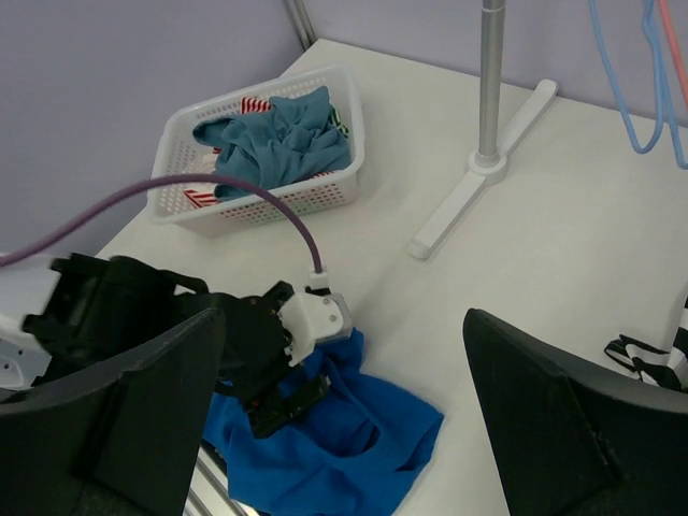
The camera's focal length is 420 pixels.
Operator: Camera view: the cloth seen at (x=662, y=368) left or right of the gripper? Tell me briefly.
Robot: Looks like right.
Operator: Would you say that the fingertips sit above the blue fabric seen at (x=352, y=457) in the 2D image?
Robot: Yes.
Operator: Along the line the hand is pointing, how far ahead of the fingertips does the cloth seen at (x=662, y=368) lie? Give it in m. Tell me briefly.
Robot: Approximately 0.099 m.
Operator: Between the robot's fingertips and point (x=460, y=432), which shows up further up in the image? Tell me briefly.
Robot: In the image, the robot's fingertips appear further up.
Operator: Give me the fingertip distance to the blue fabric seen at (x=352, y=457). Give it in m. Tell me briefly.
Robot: Around 0.351 m, I'd say.
